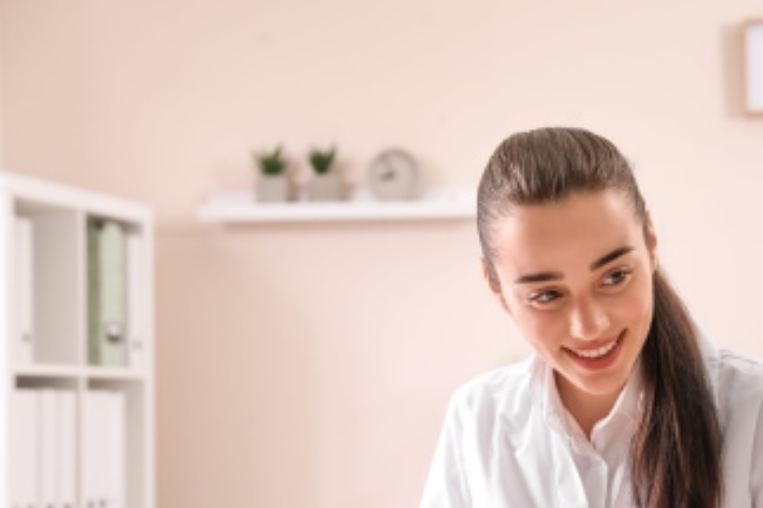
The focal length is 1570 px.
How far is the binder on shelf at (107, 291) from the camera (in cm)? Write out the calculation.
Edges: (107, 219), (108, 365)
Actual size ≈ 34.5 cm
Size in pixels = √((108 - 107)² + (365 - 219)²) = 146 px
Depth = focal length · actual size / size in pixels = 1570 · 34.5 / 146 = 371.0 cm
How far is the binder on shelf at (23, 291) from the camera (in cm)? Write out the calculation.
Edges: (24, 217), (25, 365)
Actual size ≈ 32.8 cm
Size in pixels = √((25 - 24)² + (365 - 217)²) = 148 px
Depth = focal length · actual size / size in pixels = 1570 · 32.8 / 148 = 347.9 cm
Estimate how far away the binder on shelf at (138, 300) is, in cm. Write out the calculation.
Edges: (138, 231), (138, 369)
Actual size ≈ 33.3 cm
Size in pixels = 369 - 231 = 138 px
Depth = focal length · actual size / size in pixels = 1570 · 33.3 / 138 = 378.8 cm
